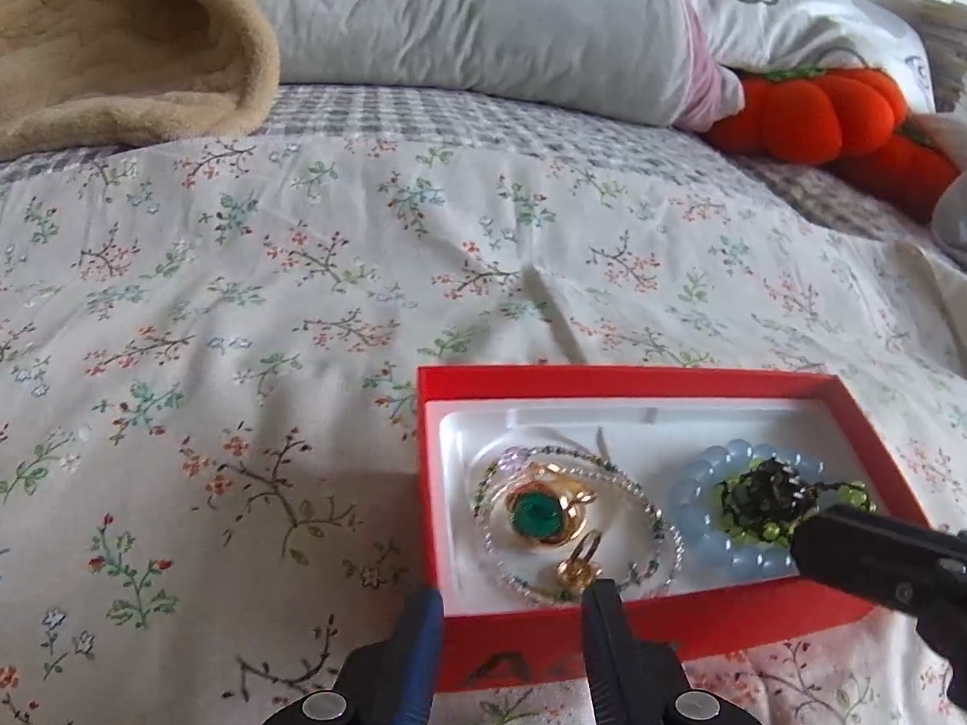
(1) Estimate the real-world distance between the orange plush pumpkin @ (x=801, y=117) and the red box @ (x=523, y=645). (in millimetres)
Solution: 809 millimetres
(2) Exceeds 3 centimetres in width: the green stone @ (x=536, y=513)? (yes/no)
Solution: no
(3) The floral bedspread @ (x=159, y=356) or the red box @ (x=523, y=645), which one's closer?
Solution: the red box
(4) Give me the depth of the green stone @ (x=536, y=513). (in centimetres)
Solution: 16.8 centimetres
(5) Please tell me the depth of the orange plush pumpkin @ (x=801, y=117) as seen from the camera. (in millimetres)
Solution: 630 millimetres
